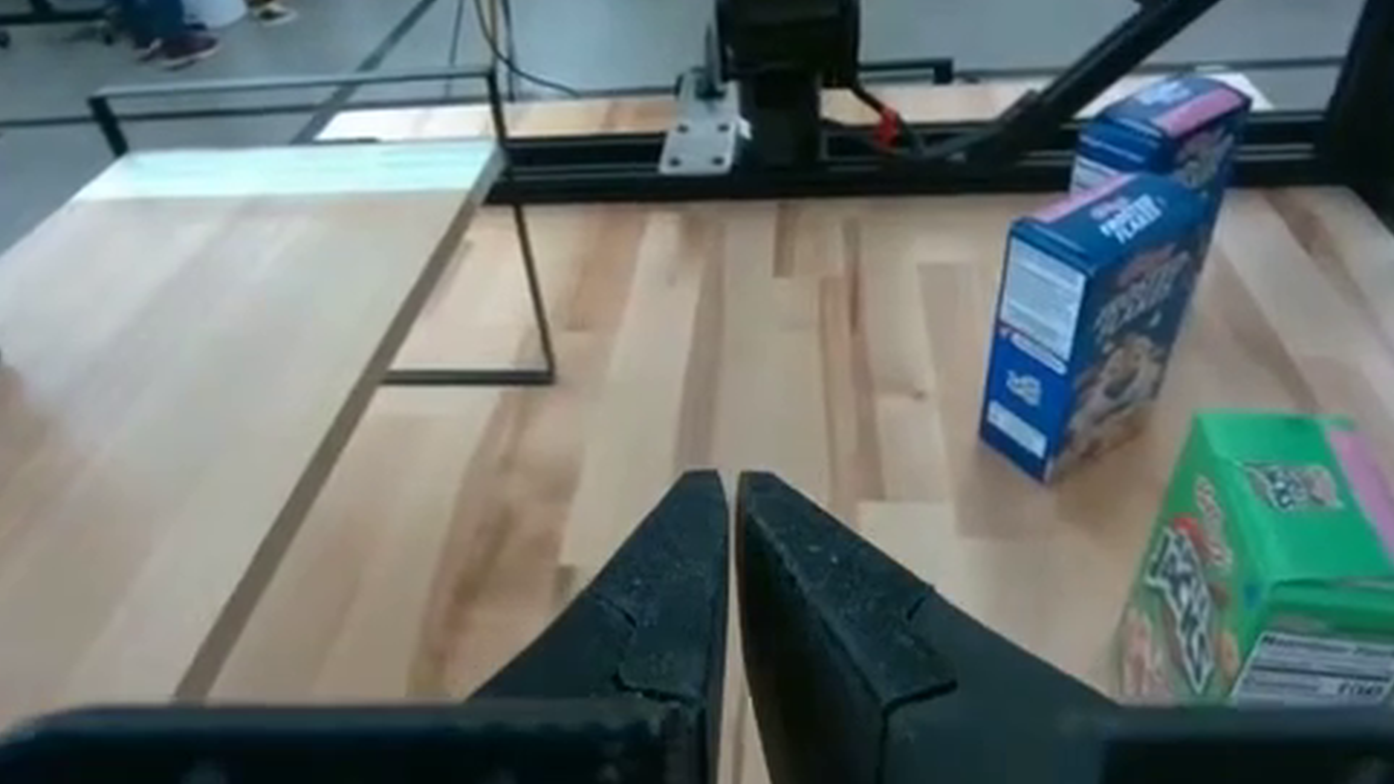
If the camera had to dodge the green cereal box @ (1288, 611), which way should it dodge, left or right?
left

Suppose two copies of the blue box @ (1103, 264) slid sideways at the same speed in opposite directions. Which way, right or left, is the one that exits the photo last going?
left

